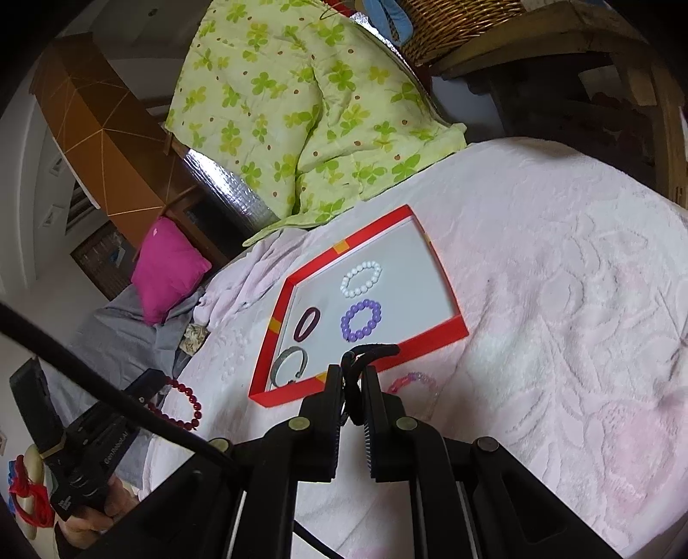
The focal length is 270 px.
Give me the depth of the spot at pixel [311, 257]. No need to be exact.
62 cm
Give me the depth of the spot at pixel [336, 161]. No need to be exact.
80 cm
Give me the depth of the spot at pixel [471, 256]. No need to be exact.
29 cm
Give me the depth of the spot at pixel [359, 245]. No need to be exact.
45 cm
Give me the depth of the spot at pixel [489, 345]. No need to be exact.
20 cm
Give me the depth of the spot at pixel [386, 266]. No need to be exact.
37 cm
